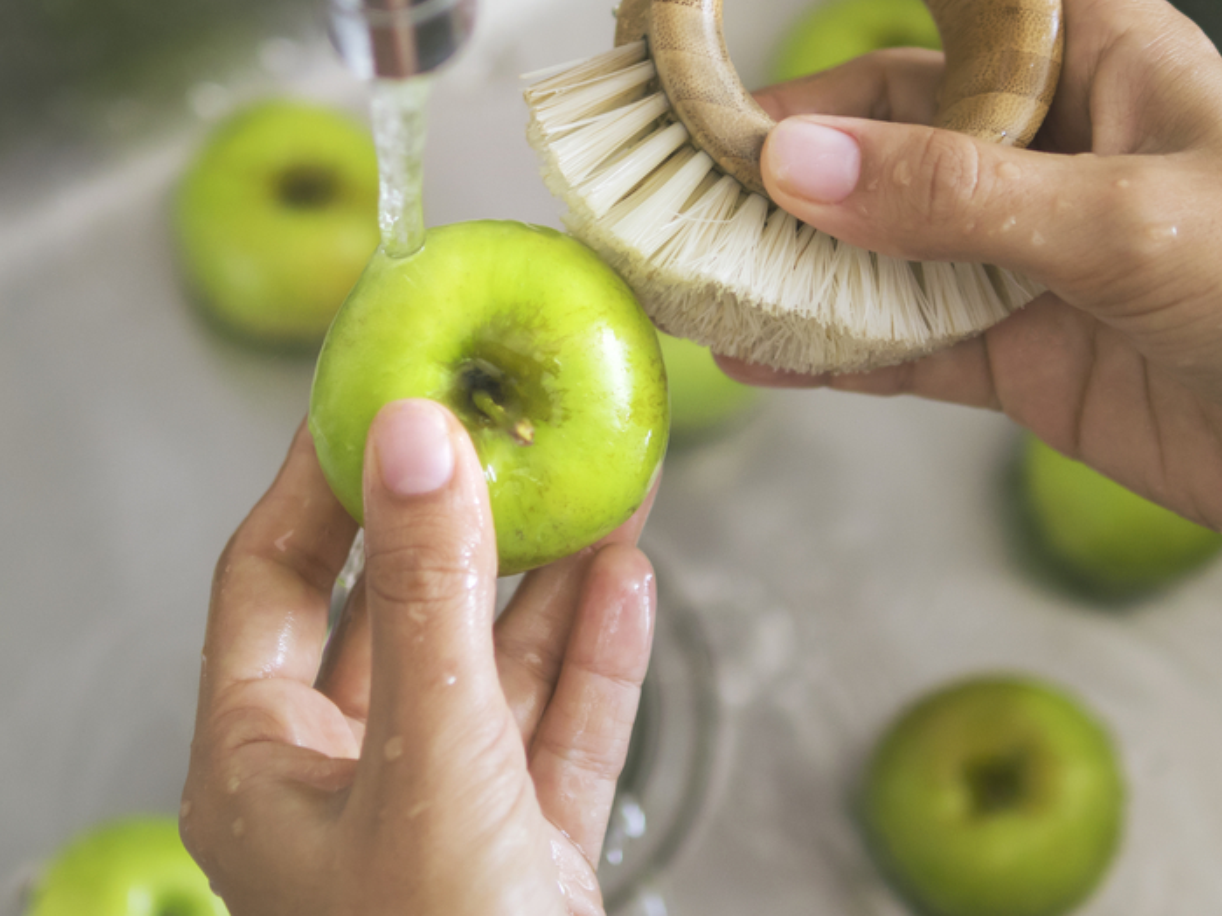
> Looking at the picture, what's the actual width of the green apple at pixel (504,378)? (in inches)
2.5 inches
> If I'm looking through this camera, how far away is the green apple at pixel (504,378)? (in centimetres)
28.2 centimetres
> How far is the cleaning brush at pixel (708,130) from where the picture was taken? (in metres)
0.282 metres
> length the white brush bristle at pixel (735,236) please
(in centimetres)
8.8 centimetres
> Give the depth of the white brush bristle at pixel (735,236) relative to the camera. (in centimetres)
28.4 centimetres
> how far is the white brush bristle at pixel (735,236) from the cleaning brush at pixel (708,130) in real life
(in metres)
0.020 metres
